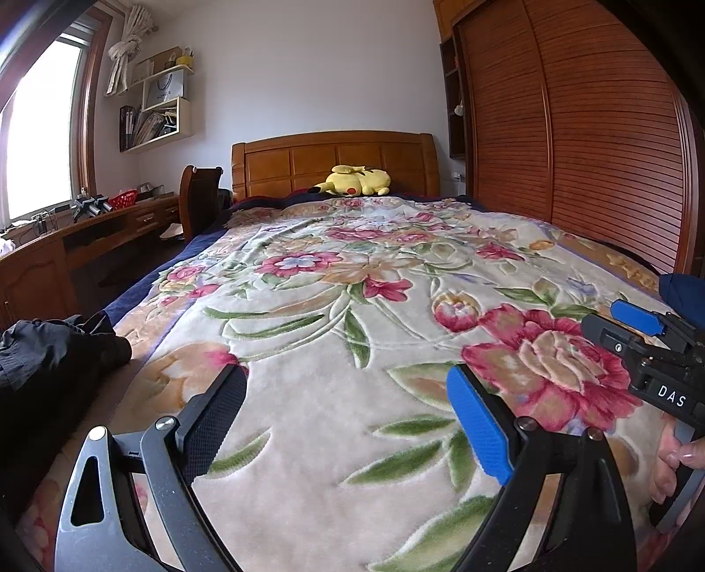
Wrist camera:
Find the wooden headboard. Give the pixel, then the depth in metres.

(x=334, y=160), 1.64 m

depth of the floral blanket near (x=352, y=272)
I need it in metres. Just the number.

0.55

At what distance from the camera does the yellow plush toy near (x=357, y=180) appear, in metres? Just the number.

1.50

